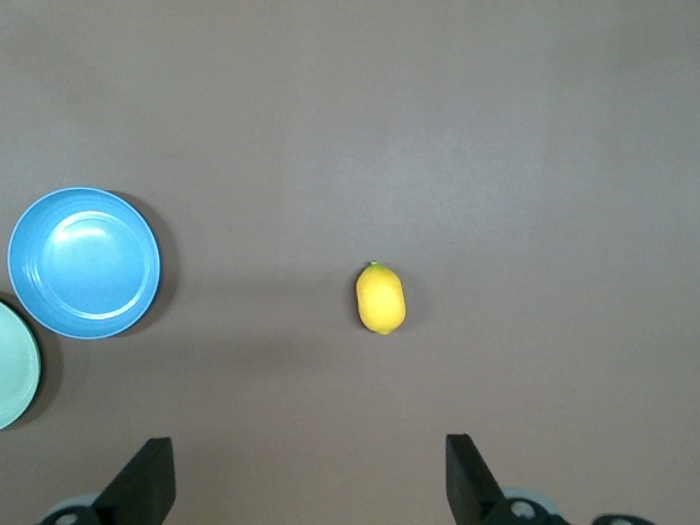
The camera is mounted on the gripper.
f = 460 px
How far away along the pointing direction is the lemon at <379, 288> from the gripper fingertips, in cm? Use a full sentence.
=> To be level with the lemon at <379, 288>, the gripper must still advance 40.3cm.
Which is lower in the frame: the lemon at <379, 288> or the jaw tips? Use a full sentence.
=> The jaw tips are lower in the frame.
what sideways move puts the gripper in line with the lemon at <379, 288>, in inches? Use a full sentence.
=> To line the gripper up with the lemon at <379, 288>, it needs to move 2.4in to the right.
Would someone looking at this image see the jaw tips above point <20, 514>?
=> Yes.
